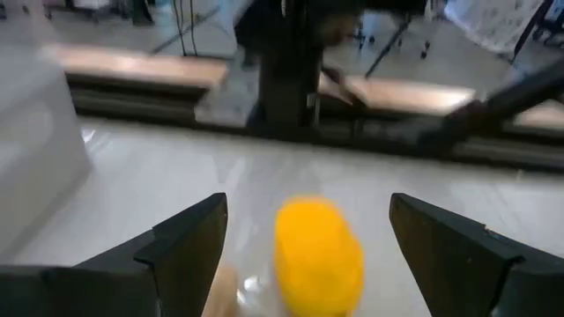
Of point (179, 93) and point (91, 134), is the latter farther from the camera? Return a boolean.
false
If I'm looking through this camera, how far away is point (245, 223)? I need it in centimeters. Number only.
19.7
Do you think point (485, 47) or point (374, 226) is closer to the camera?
point (374, 226)
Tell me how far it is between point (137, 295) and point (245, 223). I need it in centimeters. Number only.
14.5
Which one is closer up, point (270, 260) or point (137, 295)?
point (137, 295)
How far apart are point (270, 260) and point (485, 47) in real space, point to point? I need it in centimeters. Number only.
398.4
